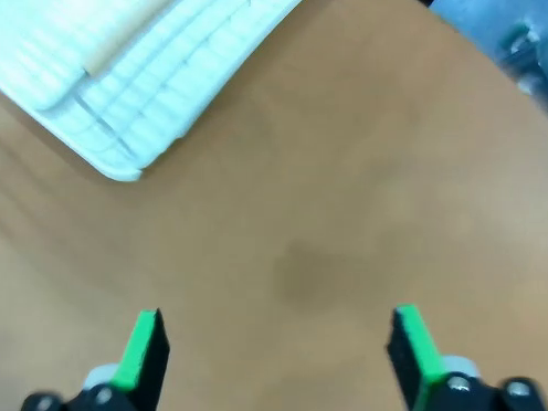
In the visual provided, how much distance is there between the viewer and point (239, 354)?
298 millimetres

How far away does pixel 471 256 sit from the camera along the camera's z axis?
0.328m

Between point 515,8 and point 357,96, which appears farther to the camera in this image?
point 515,8

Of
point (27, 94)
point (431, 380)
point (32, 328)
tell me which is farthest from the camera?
point (27, 94)

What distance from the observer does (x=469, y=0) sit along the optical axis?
124.4 centimetres

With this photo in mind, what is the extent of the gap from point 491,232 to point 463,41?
0.202 metres

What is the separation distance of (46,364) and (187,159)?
21.2 cm

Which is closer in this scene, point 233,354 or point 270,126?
point 233,354

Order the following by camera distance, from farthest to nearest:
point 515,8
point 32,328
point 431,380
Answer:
point 515,8 → point 32,328 → point 431,380

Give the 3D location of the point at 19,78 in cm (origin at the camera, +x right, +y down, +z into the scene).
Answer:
(-24.2, -12.3, 31.4)

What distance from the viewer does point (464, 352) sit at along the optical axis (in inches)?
12.30

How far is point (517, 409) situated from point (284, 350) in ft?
0.786

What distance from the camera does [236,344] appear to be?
29.9 cm

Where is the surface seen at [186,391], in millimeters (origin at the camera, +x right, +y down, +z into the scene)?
(-71, 147, 289)

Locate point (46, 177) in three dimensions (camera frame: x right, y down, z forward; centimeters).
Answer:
(-19.4, -2.6, 30.5)

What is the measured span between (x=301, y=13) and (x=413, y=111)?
14.0 cm

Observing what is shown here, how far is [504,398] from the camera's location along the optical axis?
82 mm

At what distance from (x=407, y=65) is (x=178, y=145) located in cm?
22.4

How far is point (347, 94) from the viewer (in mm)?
341

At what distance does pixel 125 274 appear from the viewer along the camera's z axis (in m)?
0.300

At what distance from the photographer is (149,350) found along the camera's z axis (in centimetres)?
11.8

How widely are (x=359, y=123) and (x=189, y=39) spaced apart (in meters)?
0.168

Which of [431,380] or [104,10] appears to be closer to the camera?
[431,380]
